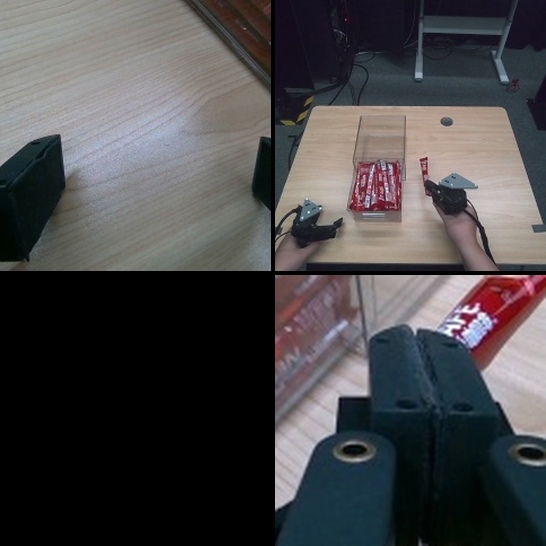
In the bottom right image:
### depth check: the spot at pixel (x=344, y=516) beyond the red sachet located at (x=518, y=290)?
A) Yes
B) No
B) No

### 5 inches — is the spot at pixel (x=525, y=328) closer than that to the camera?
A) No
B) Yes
A) No

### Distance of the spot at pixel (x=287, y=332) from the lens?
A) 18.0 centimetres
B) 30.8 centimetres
A) 18.0 centimetres

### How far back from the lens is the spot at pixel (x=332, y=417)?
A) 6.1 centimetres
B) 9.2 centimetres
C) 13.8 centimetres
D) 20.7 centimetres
D) 20.7 centimetres

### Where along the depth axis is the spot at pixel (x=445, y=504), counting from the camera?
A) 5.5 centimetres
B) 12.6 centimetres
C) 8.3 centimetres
C) 8.3 centimetres

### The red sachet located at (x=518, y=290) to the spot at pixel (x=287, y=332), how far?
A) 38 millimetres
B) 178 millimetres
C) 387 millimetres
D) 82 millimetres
D) 82 millimetres

